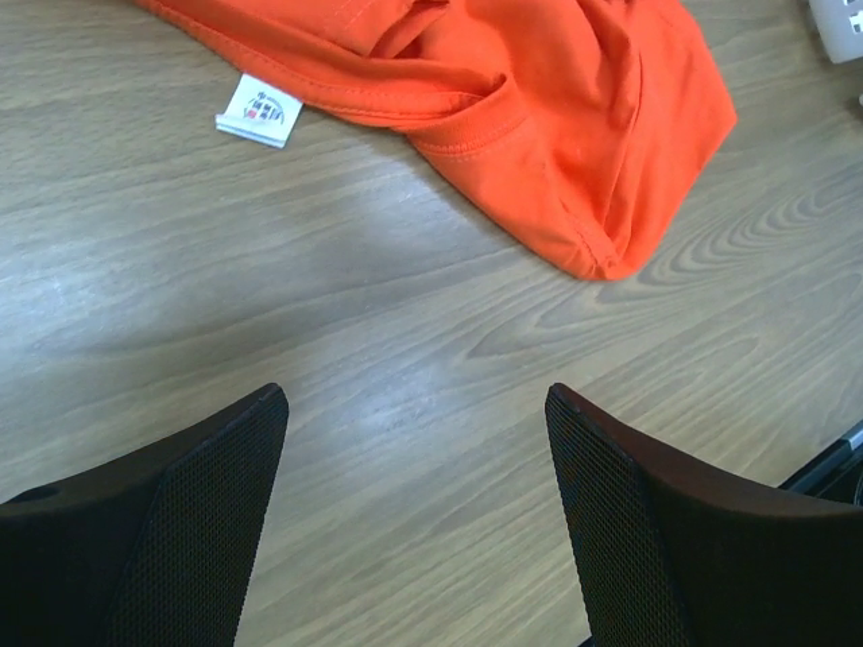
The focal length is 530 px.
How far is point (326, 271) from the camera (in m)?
0.23
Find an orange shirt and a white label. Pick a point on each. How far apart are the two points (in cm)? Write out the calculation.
Orange shirt: pixel (573, 115), depth ~ 26.7 cm
White label: pixel (262, 113), depth ~ 21.2 cm
Gap across the image ~ 14.2 cm
Depth gap = 26.7 - 21.2 = 5.5 cm
Distance = sqrt(gap across the image**2 + depth gap**2) = sqrt(14.2**2 + 5.5**2) = 15.2 cm
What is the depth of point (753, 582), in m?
0.06
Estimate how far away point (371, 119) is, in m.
0.23
